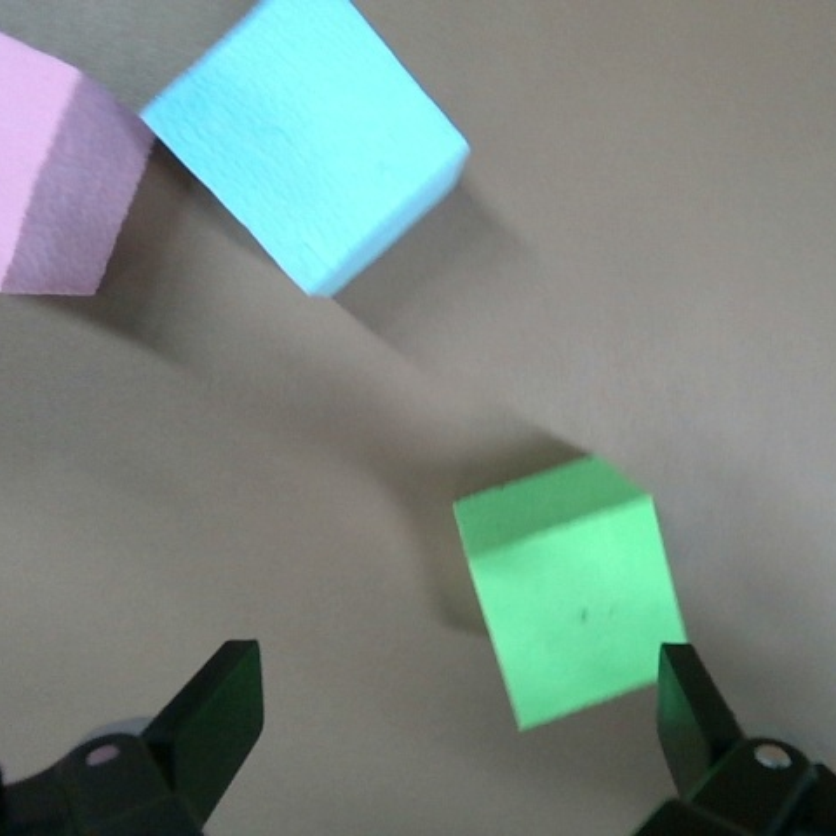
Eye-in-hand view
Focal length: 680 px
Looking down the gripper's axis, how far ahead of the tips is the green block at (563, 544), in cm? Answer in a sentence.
Ignoring sideways offset, the green block at (563, 544) is ahead of the fingertips along the approach axis by 4.2 cm.
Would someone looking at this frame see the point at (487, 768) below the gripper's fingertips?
Yes.
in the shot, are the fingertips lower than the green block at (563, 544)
Yes.
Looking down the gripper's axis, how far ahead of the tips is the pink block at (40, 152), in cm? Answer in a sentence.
Ignoring sideways offset, the pink block at (40, 152) is ahead of the fingertips along the approach axis by 1.2 cm.
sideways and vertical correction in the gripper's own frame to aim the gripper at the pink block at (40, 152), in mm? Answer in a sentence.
Aligning the claw with the pink block at (40, 152) in gripper coordinates takes 104 mm to the left and 129 mm up.
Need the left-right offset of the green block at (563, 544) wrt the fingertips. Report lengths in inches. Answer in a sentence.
The left-right offset of the green block at (563, 544) with respect to the end effector is 1.1 in to the right.
